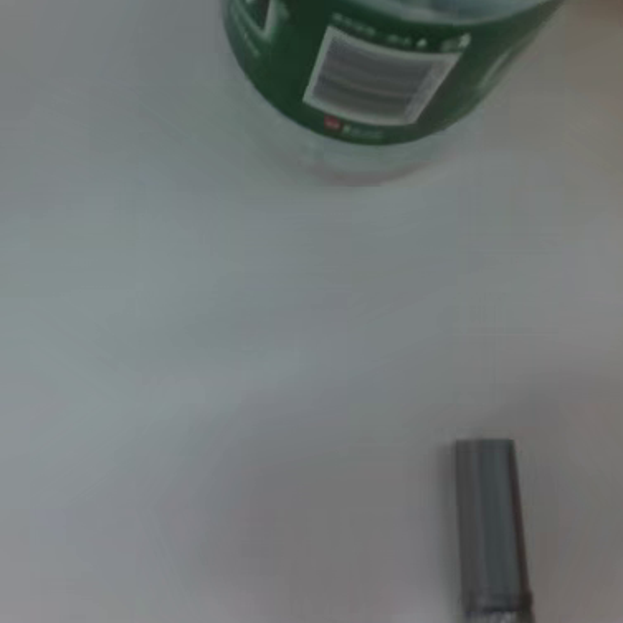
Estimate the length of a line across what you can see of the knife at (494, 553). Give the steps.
Actual span ≈ 1.2 cm
Edges: (460, 555), (525, 552)
Span in pixels = √((525 − 460)² + (555 − 552)²) = 65 px
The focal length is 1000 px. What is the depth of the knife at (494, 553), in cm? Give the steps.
Depth = focal length × actual span / span in pixels = 1000 × 1.2 / 65 = 18.5 cm
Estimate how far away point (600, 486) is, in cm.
21.2
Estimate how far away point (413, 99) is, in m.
0.171
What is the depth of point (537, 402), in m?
0.214
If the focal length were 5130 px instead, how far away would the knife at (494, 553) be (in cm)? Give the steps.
Depth = focal length × actual span / span in pixels = 5130 × 1.2 / 65 = 94.7 cm
